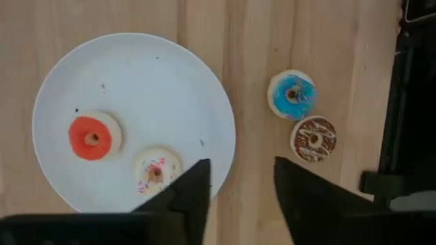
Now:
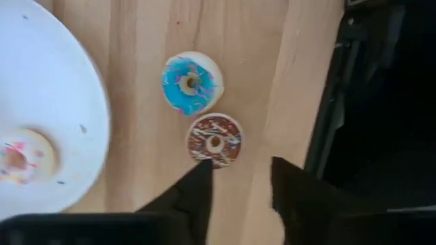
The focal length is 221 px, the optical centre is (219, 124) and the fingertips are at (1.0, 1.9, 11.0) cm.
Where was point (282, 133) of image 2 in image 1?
[361, 127]
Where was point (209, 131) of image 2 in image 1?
[312, 130]
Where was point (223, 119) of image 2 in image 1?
[322, 119]
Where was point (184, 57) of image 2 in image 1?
[291, 74]
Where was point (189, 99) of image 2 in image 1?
[296, 106]
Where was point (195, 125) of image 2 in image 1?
[300, 127]
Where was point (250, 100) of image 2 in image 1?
[335, 103]
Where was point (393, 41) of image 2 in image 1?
out of view
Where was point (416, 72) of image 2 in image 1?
out of view
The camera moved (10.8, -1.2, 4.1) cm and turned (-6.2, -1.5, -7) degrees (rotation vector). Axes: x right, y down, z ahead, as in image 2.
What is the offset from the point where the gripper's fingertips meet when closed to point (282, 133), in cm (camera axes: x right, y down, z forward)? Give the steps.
Match in image 1: (361, 127)
Lens distortion: small
Without the rotation = (361, 127) rotated by (6.2, 1.5, 7) degrees = (369, 121)
Disparity in x = 369 − 282 = 87 px
Pixels from centre = 369 − 219 = 150 px
Depth = (focal length × move right − pixels from centre × move ahead) / disparity = (221 × 10.8 − 150 × 4.1) / 87 = (2386.8 − 615) / 87 = 1771.8 / 87 = 20.4 cm
Right of the camera = (x − centre x) × depth / focal length = (282 − 219) × 20.4 / 221 = 5.8 cm
Down from the camera = (y − centre y) × depth / focal length = (133 − 124) × 20.4 / 221 = 0.8 cm
Offset = (right, down, depth) − fingertips = (5.8, 0.8, 20.4) − (1.0, 1.9, 11.0) = (4.8, -1.1, 9.4) cm
Would the fingertips close on that exact spot? no
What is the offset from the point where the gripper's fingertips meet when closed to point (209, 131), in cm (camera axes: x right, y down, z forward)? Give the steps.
Match in image 1: (312, 130)
Lens distortion: small
Without the rotation = (312, 130) rotated by (6.2, 1.5, 7) degrees = (319, 118)
Disparity in x = 319 − 209 = 110 px
Pixels from centre = 319 − 219 = 100 px
Depth = (focal length × move right − pixels from centre × move ahead) / disparity = (221 × 10.8 − 100 × 4.1) / 110 = (2386.8 − 410) / 110 = 1976.8 / 110 = 18.0 cm
Right of the camera = (x − centre x) × depth / focal length = (209 − 219) × 18.0 / 221 = -0.8 cm
Down from the camera = (y − centre y) × depth / focal length = (131 − 124) × 18.0 / 221 = 0.6 cm
Offset = (right, down, depth) − fingertips = (-0.8, 0.6, 18.0) − (1.0, 1.9, 11.0) = (-1.8, -1.3, 7.0) cm
Would the fingertips close on that exact spot? no
